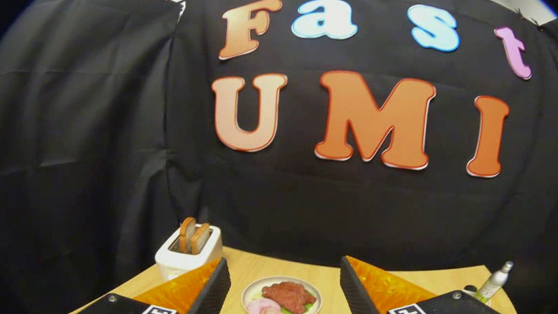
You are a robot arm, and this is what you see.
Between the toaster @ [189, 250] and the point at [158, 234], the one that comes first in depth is the toaster @ [189, 250].
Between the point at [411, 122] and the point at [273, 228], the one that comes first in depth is the point at [411, 122].
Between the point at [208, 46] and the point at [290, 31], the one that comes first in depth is the point at [290, 31].
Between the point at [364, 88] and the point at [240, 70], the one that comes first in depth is the point at [364, 88].
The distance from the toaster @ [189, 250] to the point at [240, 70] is 68.9 cm.
